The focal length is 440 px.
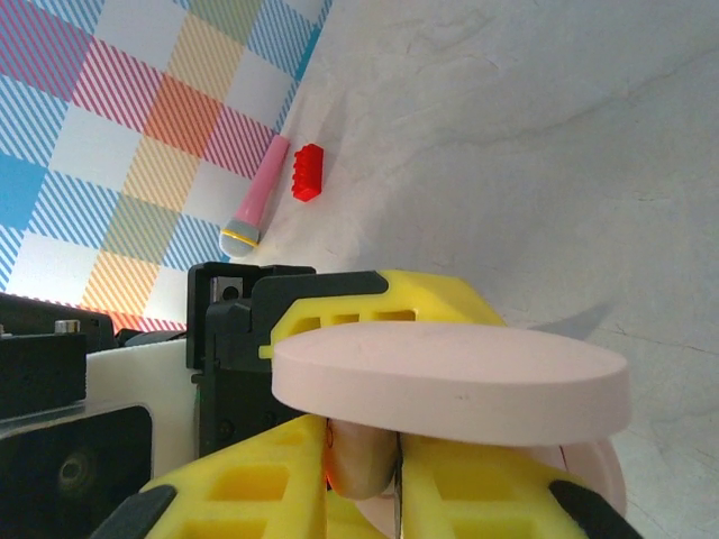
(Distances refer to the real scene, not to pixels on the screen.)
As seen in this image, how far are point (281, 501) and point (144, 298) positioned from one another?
691 millimetres

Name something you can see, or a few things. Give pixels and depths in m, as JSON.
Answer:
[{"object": "pale pink earbud", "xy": [360, 462], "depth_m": 0.084}]

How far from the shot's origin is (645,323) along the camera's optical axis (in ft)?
0.80

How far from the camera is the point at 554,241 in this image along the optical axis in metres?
0.29

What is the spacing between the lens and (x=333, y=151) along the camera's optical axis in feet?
1.74

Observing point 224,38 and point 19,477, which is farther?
point 224,38

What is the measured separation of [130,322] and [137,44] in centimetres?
39.5

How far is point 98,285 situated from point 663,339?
0.67m

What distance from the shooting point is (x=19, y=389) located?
0.09 metres

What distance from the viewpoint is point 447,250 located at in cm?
36.0

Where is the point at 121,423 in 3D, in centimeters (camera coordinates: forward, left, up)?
(10.2, 5.4, -3.6)

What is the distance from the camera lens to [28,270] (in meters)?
0.58

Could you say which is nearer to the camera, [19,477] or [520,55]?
[19,477]

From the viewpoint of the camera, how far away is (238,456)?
0.237 ft

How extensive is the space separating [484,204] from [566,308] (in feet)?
0.35

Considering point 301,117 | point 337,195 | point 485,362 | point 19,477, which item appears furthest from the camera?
point 301,117

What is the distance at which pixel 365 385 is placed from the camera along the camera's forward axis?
0.06 metres

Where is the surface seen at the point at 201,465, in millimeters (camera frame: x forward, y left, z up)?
(70, 24, -31)
